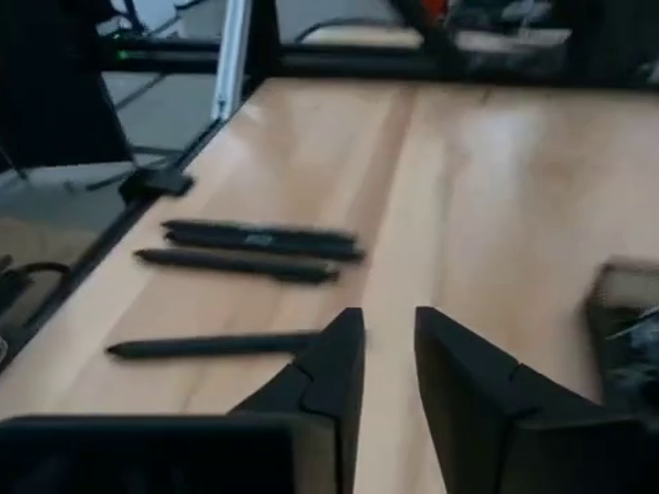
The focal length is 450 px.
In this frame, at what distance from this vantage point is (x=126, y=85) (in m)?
2.71

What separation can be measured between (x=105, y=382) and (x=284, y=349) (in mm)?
96

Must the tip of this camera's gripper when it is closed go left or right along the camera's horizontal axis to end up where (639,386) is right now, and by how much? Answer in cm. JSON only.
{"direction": "right", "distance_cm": 12.5}

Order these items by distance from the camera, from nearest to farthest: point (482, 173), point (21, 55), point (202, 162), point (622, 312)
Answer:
point (622, 312), point (482, 173), point (202, 162), point (21, 55)

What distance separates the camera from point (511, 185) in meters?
0.34

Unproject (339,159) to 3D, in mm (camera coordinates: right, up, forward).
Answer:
(9, 75, 383)

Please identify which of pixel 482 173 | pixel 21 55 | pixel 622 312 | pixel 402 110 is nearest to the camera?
pixel 622 312

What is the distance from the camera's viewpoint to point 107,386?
0.23 metres

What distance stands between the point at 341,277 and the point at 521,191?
160 millimetres

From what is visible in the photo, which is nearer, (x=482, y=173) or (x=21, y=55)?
(x=482, y=173)

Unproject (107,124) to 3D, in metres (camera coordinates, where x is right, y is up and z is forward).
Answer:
(-0.910, 0.504, 1.843)

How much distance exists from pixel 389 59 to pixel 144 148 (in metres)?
1.84

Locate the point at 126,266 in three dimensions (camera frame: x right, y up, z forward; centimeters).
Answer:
(-13.7, -1.4, 30.3)

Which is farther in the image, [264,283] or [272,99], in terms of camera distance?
[272,99]

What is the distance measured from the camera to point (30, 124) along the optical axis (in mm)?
1839

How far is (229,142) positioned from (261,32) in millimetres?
158

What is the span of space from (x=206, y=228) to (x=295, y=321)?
0.10 meters

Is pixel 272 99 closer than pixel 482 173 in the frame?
No

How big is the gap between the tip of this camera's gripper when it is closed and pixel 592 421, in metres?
0.07

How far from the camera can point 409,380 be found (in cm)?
22.3

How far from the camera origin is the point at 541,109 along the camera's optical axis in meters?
0.42

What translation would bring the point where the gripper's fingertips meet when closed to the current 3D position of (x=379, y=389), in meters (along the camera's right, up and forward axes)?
(0.011, -0.052, 0.112)

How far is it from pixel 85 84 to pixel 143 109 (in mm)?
706

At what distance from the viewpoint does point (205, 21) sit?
10.798 feet

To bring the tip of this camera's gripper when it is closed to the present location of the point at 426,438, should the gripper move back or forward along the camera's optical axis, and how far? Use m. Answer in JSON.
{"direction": "forward", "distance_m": 0.092}

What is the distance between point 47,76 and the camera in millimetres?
1709

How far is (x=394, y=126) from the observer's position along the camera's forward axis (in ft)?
1.37
